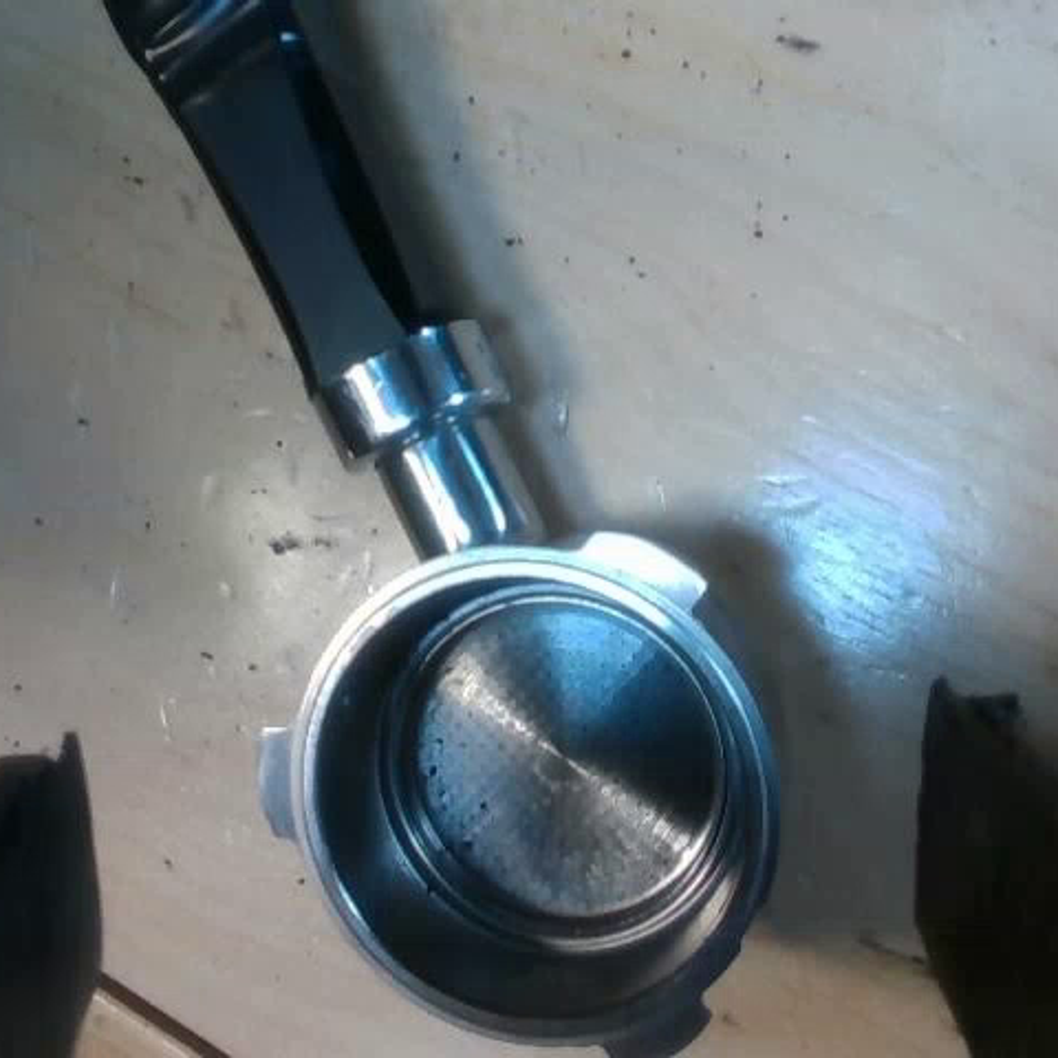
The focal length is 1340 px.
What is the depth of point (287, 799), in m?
0.166
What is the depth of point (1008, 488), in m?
0.172
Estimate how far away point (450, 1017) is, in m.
0.159
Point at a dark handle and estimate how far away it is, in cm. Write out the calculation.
Position in the image: (230, 65)
Edge pixels: (219, 193), (341, 128)
Apparent size = √((341 - 219)² + (193 - 128)²) = 138 px
True size ≈ 1.9 cm
Distance = focal length · true size / apparent size = 1340 · 1.9 / 138 = 18.4 cm
